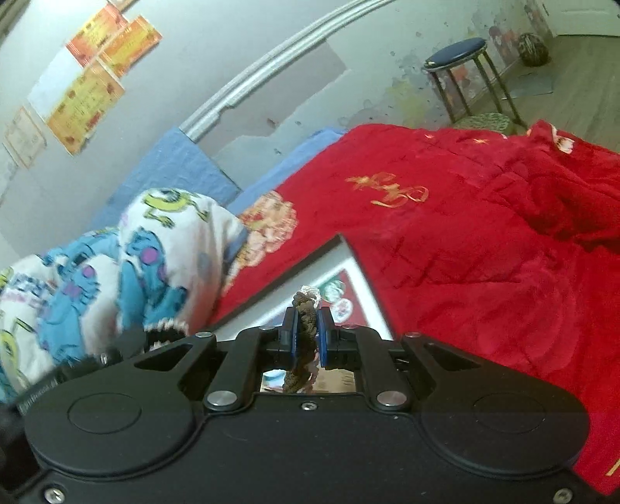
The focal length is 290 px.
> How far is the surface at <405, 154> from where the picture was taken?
47.3 centimetres
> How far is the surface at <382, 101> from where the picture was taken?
119.5 centimetres
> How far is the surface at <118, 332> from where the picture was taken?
45.9 centimetres
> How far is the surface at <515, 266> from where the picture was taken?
20.4 centimetres
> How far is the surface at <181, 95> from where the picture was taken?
98.2 centimetres
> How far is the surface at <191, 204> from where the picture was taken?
59.0 centimetres
